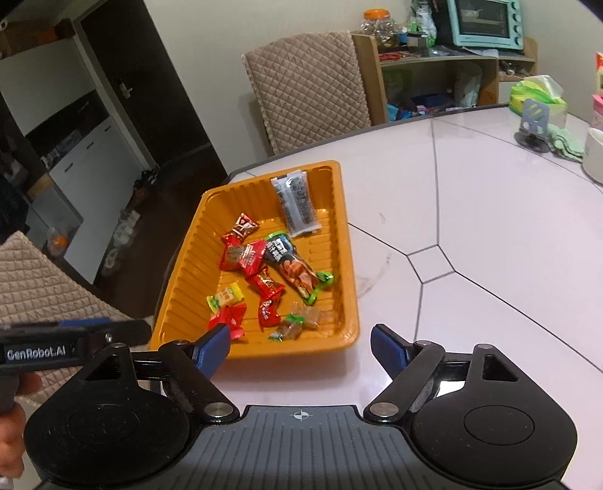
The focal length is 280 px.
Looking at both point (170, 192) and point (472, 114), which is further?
point (170, 192)

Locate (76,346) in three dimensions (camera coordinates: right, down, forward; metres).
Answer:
(-0.127, 0.048, 0.116)

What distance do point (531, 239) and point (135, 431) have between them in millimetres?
425

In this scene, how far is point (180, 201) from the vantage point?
2.139 meters

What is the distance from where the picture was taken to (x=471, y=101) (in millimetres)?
999

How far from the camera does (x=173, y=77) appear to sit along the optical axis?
2.102m

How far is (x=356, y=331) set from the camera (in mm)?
215

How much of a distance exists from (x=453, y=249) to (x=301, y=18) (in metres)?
1.207

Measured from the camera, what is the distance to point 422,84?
1.160 m

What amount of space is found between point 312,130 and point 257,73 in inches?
13.30

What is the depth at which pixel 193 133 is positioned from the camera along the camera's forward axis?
8.472ft

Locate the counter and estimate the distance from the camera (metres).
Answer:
[490, 245], 0.301 metres

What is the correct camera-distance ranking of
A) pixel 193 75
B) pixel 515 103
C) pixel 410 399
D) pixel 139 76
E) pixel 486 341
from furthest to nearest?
1. pixel 139 76
2. pixel 193 75
3. pixel 515 103
4. pixel 486 341
5. pixel 410 399

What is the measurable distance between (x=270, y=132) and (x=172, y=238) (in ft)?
3.779

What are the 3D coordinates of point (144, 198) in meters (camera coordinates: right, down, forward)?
(-1.515, -0.596, 2.368)

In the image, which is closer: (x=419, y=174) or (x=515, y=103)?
(x=419, y=174)

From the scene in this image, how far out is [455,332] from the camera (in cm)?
25.3

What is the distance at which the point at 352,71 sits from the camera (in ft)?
3.023
